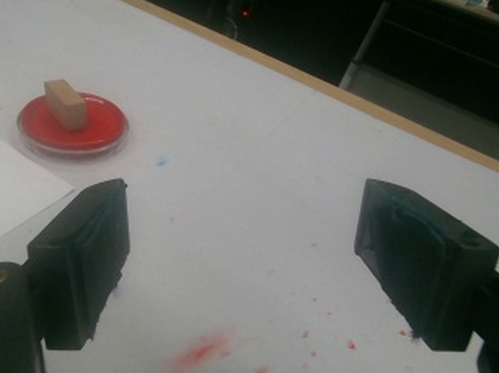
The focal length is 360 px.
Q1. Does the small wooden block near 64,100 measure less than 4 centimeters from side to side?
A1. Yep.

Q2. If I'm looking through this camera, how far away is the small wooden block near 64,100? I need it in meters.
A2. ~0.249 meters.

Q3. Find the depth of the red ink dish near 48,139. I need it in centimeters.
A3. ~24.9 centimeters.

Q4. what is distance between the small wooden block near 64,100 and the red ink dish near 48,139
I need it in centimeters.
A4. ~3.0 centimeters.

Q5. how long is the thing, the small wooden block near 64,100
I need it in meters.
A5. ~0.041 meters.

